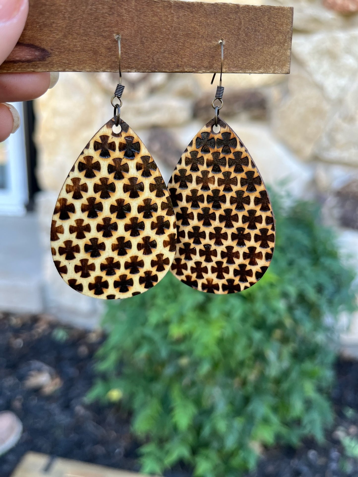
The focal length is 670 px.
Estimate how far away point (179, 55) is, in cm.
18.4
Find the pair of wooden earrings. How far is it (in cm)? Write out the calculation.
Location: (159, 220)
Edge pixels: (52, 222), (270, 204)
Apparent span = √((270 − 52)² + (222 − 204)²) = 219 px
Physical span ≈ 6.4 cm
Depth = focal length × physical span ÷ apparent span = 670 × 6.4 ÷ 219 = 19.6 cm
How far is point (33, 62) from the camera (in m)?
0.18
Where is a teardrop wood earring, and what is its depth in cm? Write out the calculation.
Location: (113, 216)
Edge pixels: (110, 298), (119, 37)
Apparent span = √((119 − 110)² + (298 − 37)²) = 261 px
Physical span ≈ 7.5 cm
Depth = focal length × physical span ÷ apparent span = 670 × 7.5 ÷ 261 = 19.3 cm
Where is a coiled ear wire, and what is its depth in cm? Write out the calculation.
Location: (219, 87)
Edge pixels: (216, 125), (222, 39)
Apparent span = √((222 − 216)² + (125 − 39)²) = 86 px
Physical span ≈ 2.5 cm
Depth = focal length × physical span ÷ apparent span = 670 × 2.5 ÷ 86 = 19.5 cm
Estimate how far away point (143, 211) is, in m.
0.19
